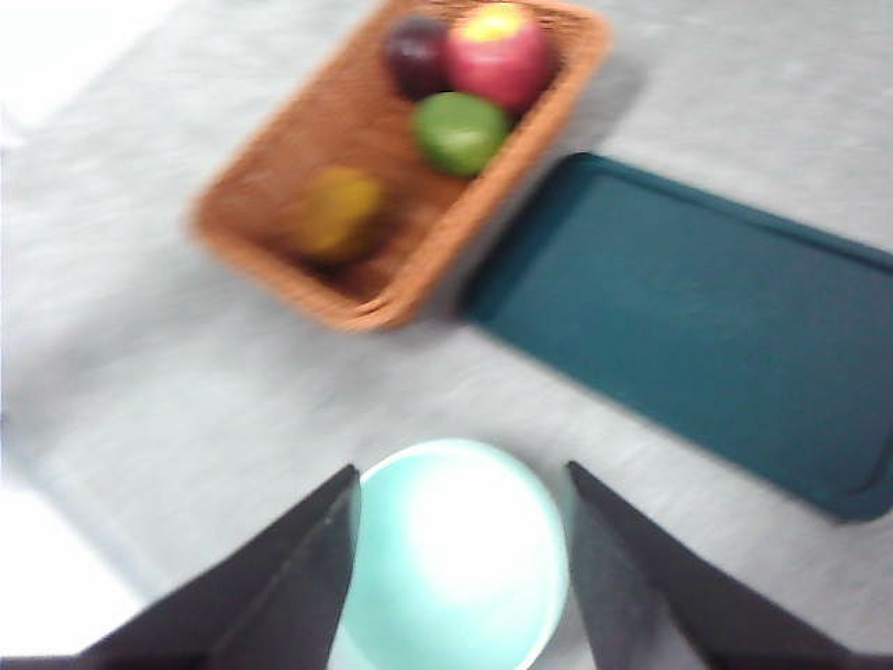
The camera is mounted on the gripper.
To line the gripper up with the basket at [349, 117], it needs to move 8.5 centimetres left.
For the fingertips to be even with the basket, the arm must advance 42.1 centimetres.
